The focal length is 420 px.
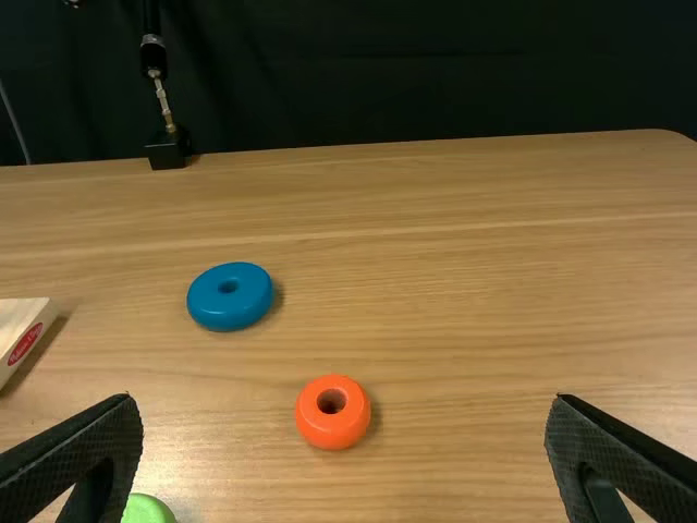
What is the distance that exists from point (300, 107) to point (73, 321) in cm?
47.8

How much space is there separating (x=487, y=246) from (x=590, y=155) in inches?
10.39

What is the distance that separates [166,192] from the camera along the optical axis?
0.514 metres

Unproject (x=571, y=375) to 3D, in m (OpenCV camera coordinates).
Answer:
(0.148, 0.072, 0.271)

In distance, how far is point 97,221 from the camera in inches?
18.32

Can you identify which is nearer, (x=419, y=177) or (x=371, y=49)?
(x=419, y=177)

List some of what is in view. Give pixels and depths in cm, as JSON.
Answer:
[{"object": "red oval label", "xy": [24, 343], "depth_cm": 30.2}]

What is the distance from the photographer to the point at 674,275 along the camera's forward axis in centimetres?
34.2

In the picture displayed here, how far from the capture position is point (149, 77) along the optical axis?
54.7 centimetres

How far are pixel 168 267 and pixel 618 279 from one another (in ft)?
1.274

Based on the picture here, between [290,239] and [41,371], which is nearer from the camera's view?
[41,371]

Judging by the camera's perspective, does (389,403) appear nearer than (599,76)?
Yes

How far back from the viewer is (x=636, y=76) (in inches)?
24.43

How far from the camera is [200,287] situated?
13.07 inches

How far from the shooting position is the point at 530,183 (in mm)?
480

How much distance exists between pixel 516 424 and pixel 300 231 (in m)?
0.263

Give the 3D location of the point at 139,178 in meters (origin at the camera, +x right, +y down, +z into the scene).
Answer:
(-0.266, -0.113, 0.554)

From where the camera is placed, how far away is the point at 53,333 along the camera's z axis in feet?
1.074
